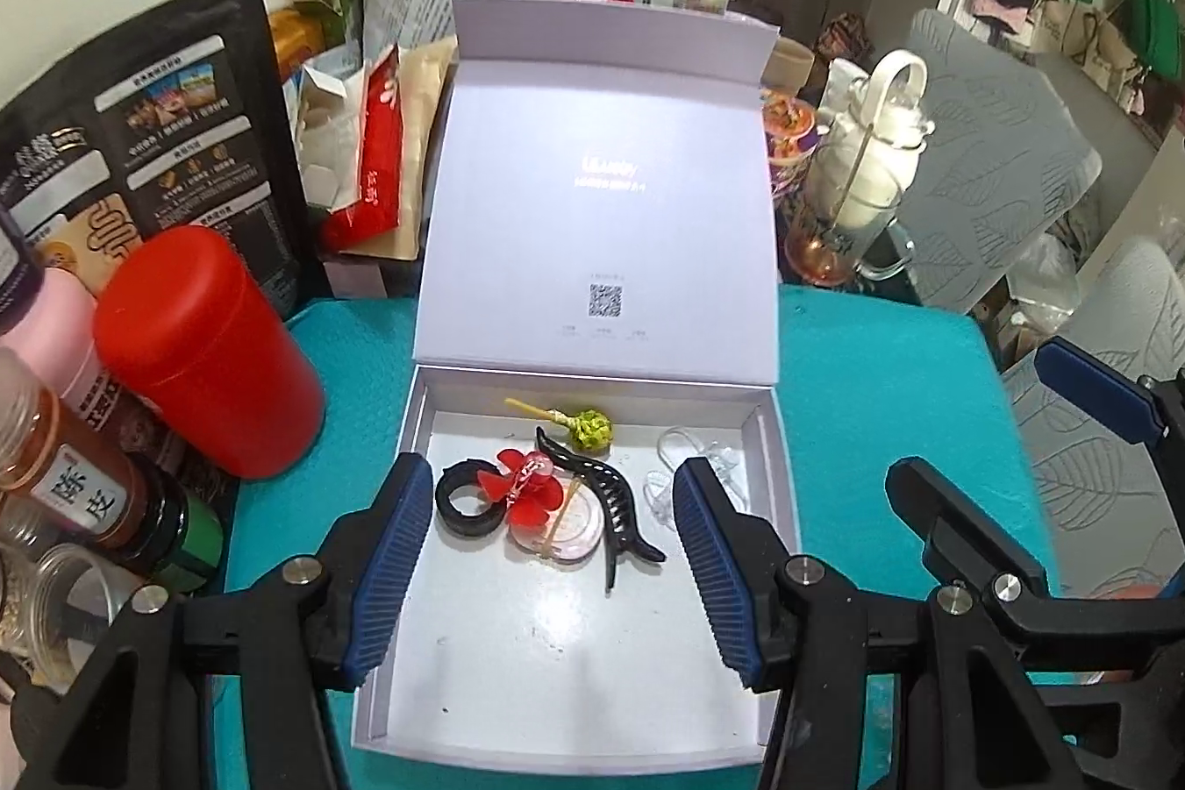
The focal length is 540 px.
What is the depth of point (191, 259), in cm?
23.7
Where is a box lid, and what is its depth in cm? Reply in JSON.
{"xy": [601, 232], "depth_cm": 32.5}
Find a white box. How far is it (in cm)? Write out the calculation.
Location: (605, 137)
Opposite edges: (414, 365), (779, 418)
Size in the image = √((779 - 414)² + (418 - 365)²) = 369 px
Actual size ≈ 22.5 cm
Depth = focal length × actual size / size in the image = 540 × 22.5 / 369 = 32.9 cm
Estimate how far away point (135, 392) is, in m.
0.224
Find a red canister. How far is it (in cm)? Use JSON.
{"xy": [187, 330], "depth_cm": 22.1}
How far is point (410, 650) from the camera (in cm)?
25.8
